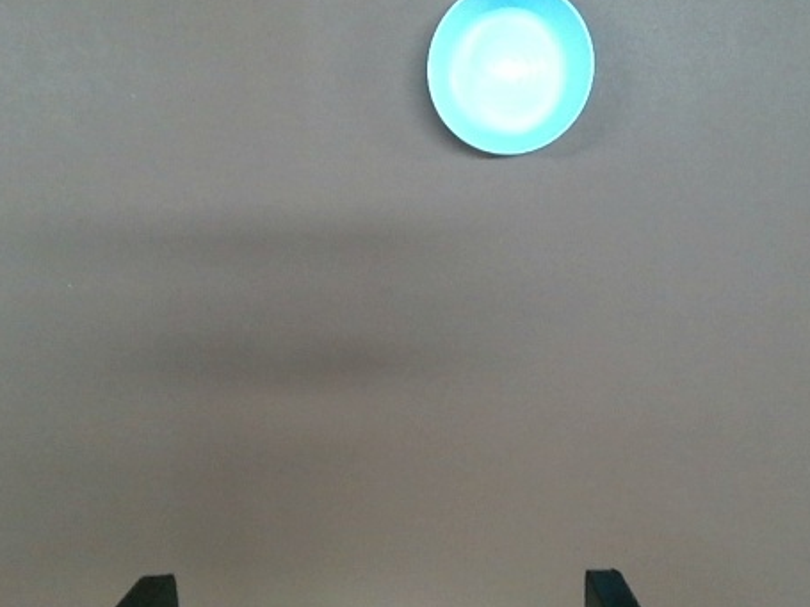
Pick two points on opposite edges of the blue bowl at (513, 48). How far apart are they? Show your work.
Physical size ≈ 12.5 cm
Edges: (428, 66), (593, 66)
Size in pixels = 593 - 428 = 165 px
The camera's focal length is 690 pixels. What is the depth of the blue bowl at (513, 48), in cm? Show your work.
Distance = focal length · physical size / size in pixels = 690 · 12.5 / 165 = 52.3 cm
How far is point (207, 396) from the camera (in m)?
0.64
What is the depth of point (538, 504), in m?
0.65
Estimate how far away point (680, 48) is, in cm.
52.6
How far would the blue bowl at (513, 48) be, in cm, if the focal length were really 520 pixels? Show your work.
Distance = focal length · physical size / size in pixels = 520 · 12.5 / 165 = 39.4 cm
